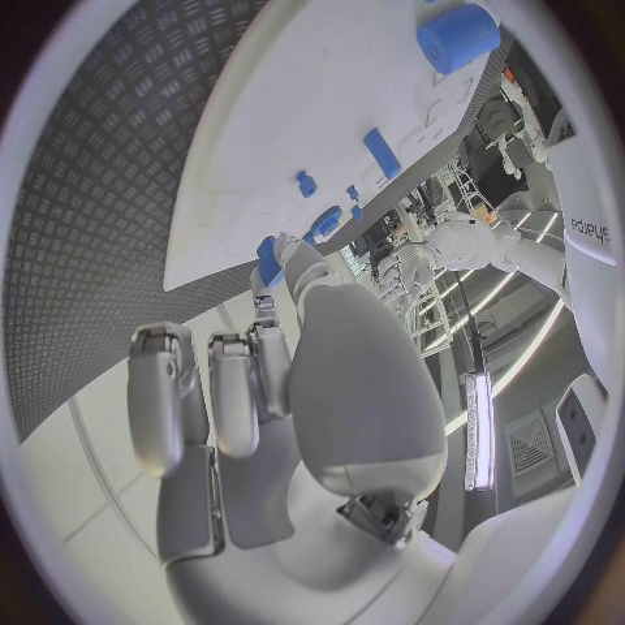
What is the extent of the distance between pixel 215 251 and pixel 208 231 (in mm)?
40

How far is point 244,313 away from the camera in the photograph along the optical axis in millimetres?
1020

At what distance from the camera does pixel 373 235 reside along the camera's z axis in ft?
6.01

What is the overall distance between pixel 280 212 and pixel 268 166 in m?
0.08

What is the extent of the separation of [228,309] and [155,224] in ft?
3.06

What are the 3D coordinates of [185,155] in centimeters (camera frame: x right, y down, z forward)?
(-7.0, -7.3, 7.2)

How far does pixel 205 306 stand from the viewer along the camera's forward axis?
30.1 centimetres

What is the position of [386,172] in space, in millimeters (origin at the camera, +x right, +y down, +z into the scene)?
(66, -93, 120)

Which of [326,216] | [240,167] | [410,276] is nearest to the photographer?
[240,167]

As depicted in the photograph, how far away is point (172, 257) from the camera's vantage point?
0.13 meters

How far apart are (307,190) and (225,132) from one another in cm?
7.5

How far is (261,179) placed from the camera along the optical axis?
0.12 m

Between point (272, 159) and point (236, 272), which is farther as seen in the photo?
point (236, 272)

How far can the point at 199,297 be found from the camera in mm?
255

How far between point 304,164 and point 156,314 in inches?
9.10

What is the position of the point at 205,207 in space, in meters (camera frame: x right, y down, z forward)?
(-0.074, -0.061, 0.106)

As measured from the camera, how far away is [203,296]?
0.857 feet

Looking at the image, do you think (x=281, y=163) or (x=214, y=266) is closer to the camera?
(x=281, y=163)

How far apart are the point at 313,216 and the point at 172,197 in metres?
0.20

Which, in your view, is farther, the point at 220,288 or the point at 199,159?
the point at 220,288

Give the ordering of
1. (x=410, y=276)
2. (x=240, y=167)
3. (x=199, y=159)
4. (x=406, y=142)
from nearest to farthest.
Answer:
(x=199, y=159), (x=240, y=167), (x=406, y=142), (x=410, y=276)

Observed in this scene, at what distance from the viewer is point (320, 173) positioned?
0.16m

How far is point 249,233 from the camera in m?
0.18
